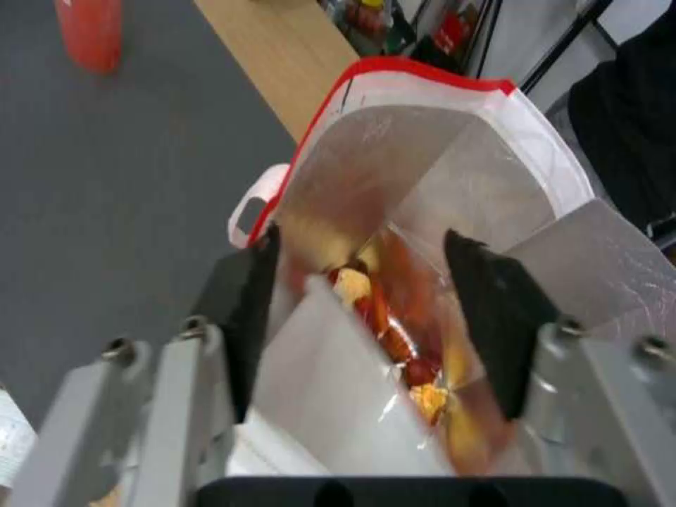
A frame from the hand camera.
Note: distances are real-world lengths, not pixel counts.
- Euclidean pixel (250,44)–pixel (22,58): 0.30m
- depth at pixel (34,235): 0.34m
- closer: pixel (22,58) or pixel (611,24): Pixel (22,58)
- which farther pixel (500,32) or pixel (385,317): Pixel (500,32)
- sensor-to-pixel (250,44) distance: 0.58m
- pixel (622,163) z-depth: 0.66m
